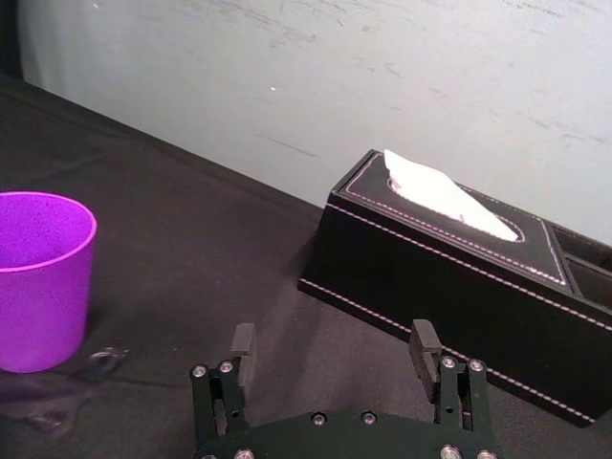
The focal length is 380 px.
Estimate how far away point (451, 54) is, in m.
0.545
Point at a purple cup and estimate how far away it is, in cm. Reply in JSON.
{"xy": [38, 277], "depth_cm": 16.1}
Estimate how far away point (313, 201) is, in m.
0.736
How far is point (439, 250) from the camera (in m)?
0.255
